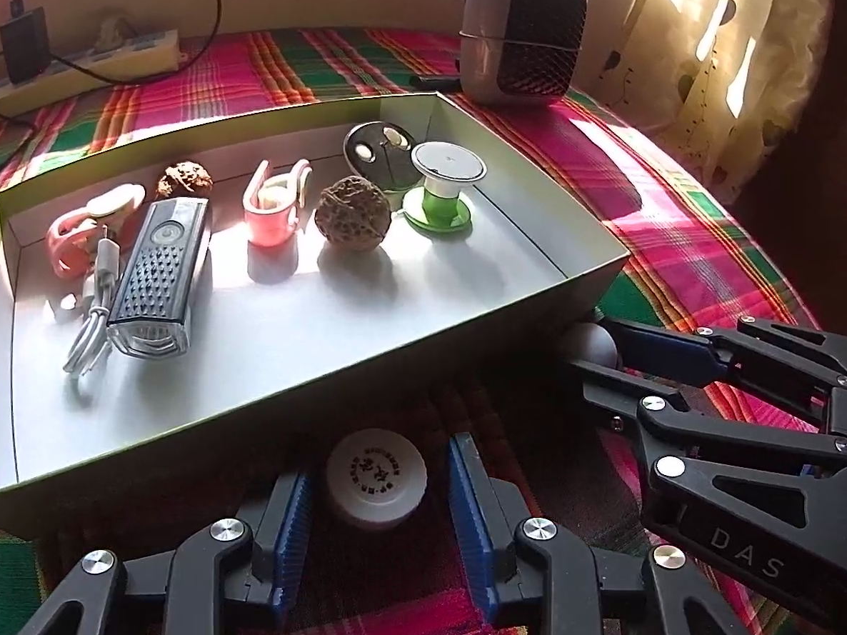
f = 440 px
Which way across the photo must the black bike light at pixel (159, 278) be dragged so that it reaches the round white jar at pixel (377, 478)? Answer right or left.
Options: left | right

right

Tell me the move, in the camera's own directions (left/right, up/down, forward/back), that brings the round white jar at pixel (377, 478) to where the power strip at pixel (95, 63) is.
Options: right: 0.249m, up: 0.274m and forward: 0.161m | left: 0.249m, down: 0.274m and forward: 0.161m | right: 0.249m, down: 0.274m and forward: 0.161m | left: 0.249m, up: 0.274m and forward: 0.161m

left: 0.249m, up: 0.274m and forward: 0.161m

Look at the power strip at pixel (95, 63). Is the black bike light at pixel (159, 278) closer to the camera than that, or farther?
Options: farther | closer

closer

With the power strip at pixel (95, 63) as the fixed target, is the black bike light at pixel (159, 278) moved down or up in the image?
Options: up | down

up

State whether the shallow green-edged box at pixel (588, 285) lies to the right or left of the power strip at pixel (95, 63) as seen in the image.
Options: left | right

right

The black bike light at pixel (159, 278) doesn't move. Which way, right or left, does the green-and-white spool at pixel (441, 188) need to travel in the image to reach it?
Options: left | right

left

